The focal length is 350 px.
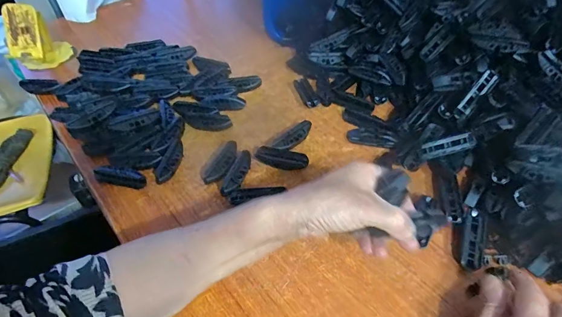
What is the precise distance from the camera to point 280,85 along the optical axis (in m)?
0.596

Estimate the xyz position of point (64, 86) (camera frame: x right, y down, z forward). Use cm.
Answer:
(-35.5, -11.8, 57.7)

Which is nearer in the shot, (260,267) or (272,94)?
(260,267)

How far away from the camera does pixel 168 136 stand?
0.500m

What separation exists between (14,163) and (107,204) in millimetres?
625

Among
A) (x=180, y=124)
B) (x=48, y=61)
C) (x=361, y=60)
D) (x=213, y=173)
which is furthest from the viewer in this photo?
(x=48, y=61)

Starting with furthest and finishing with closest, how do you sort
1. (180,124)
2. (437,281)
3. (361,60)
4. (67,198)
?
(67,198)
(361,60)
(180,124)
(437,281)

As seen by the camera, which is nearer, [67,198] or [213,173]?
[213,173]

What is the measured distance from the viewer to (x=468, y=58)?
0.505 meters

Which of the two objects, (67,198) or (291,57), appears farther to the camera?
(67,198)

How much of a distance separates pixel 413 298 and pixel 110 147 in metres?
0.425

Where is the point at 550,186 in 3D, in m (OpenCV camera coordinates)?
(0.300, 0.031, 0.392)

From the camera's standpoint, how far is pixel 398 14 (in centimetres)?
59.2

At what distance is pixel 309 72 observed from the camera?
0.599m

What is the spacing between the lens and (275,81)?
60.1 cm

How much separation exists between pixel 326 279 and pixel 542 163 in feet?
0.903

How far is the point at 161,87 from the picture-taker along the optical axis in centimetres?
57.1

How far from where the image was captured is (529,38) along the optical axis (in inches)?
18.29

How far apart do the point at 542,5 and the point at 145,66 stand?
60.2 cm

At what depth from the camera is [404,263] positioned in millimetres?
382

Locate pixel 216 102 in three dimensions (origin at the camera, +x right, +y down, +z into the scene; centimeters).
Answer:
(-10.1, -8.7, 54.9)

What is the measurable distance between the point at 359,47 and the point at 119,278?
0.487 meters

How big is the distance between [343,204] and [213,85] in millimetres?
341
